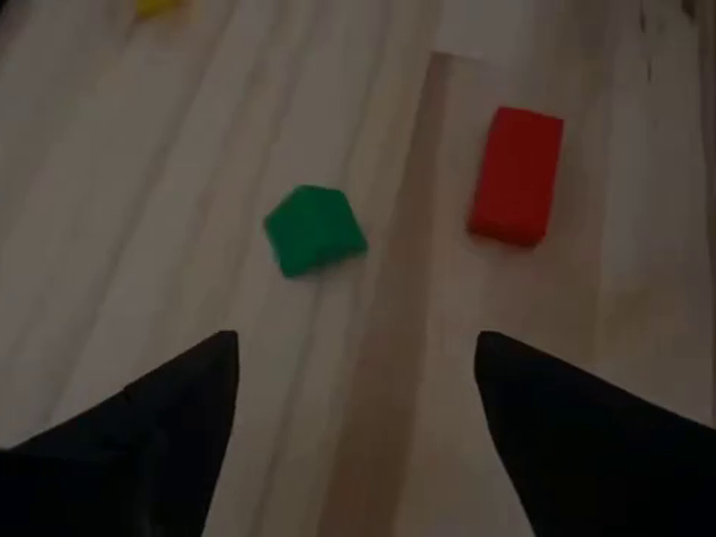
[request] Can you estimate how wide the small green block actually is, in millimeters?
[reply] 39
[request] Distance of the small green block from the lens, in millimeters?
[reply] 206
